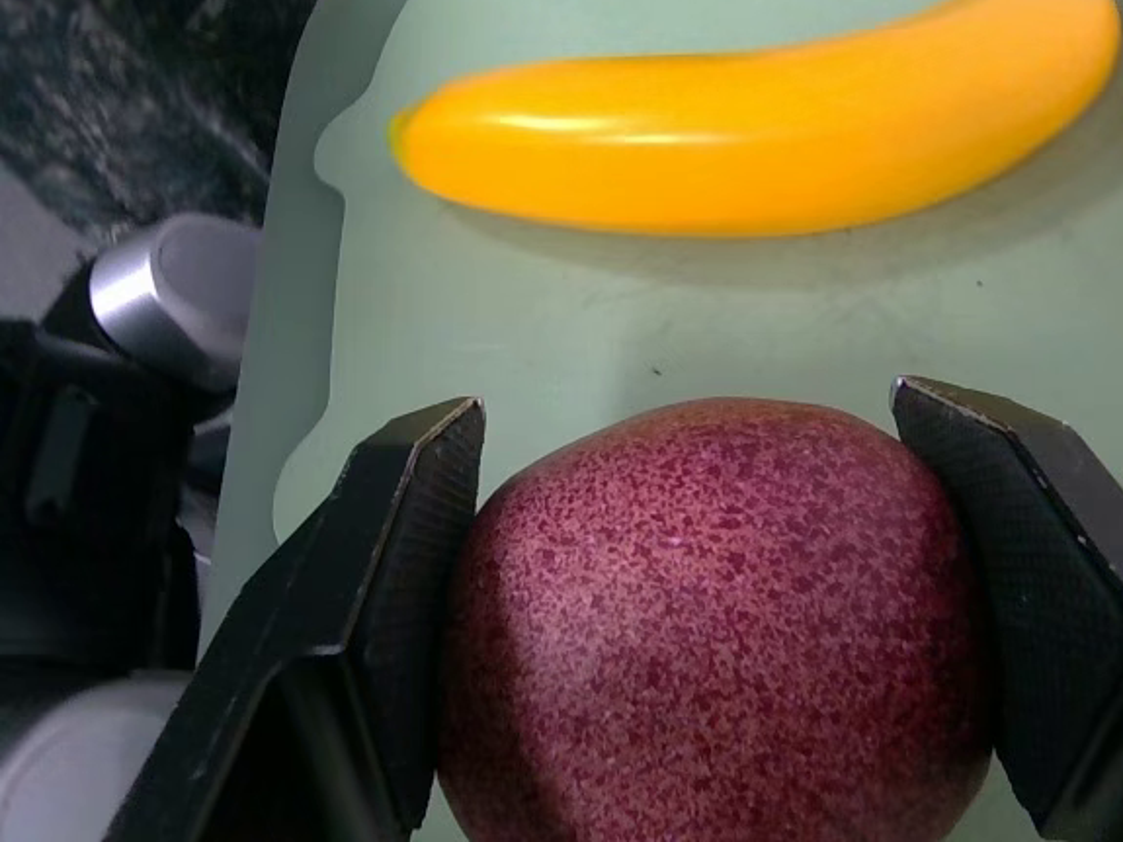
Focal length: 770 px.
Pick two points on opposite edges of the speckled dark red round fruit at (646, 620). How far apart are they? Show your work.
Physical size ≈ 5.0 cm
Edges: (450, 620), (981, 620)
Apparent size = 981 - 450 = 531 px
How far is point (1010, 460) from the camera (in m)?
0.07
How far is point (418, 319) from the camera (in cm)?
16.1
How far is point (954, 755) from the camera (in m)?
0.07
